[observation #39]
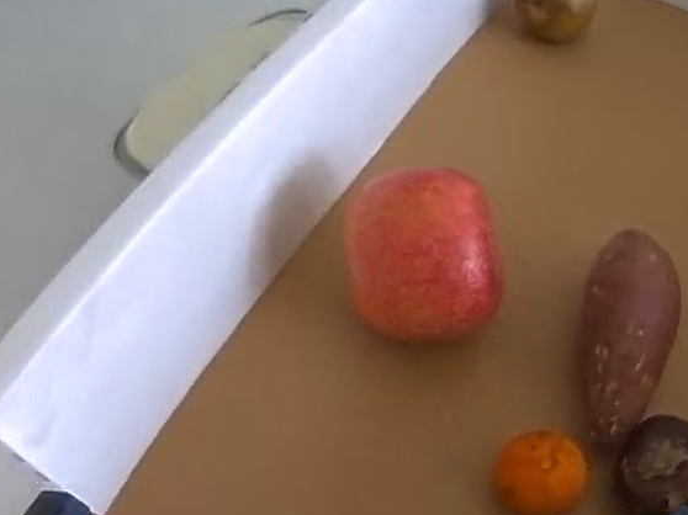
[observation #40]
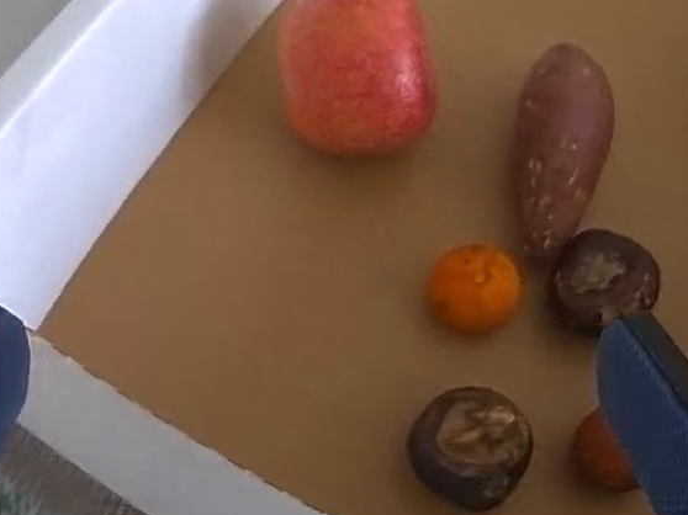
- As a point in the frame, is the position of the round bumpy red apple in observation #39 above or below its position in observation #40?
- Below
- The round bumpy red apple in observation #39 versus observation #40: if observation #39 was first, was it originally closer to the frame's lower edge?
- Yes
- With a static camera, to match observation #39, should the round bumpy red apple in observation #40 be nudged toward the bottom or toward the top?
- Toward the bottom
